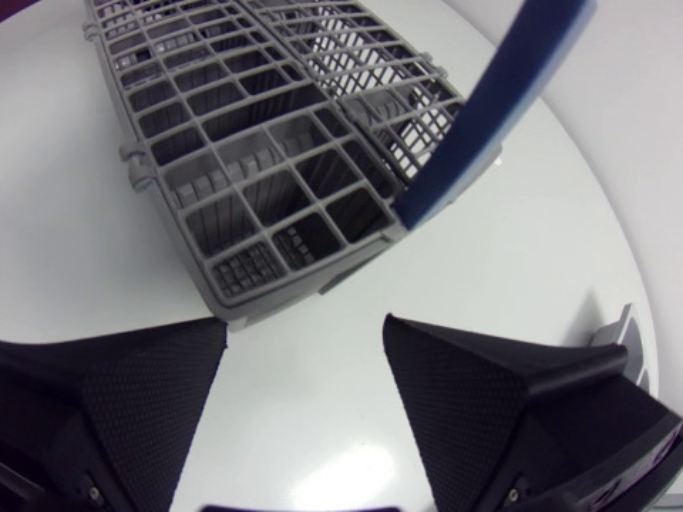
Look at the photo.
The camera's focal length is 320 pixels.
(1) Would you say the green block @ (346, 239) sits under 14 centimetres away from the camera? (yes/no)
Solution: I'd need a view that shows the green block, and this one doesn't.
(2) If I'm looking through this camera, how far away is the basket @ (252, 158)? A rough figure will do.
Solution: 11 centimetres
